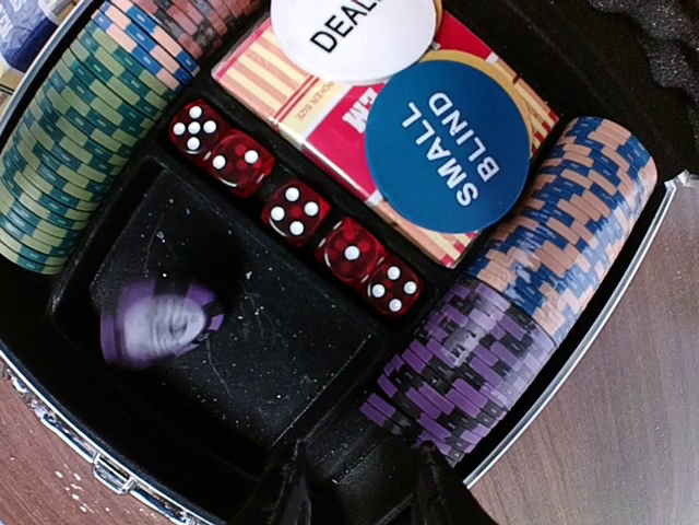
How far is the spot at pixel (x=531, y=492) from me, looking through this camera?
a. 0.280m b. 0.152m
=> b. 0.152m
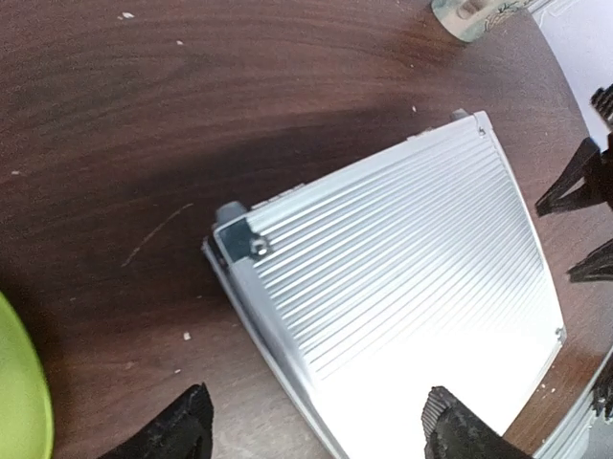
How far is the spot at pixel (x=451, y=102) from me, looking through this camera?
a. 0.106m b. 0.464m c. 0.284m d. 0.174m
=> c. 0.284m
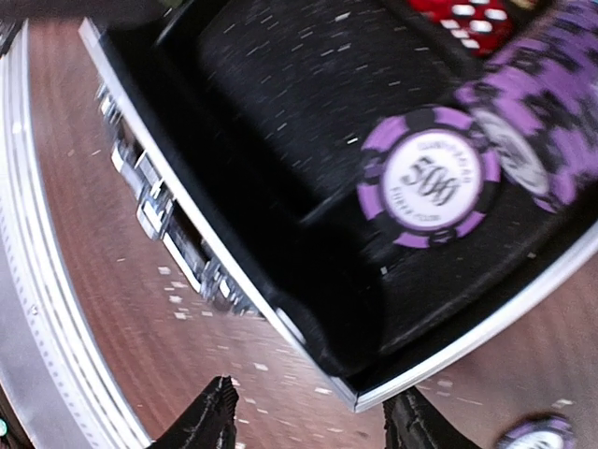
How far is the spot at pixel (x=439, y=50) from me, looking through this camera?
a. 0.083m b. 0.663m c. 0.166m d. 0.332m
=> a. 0.083m
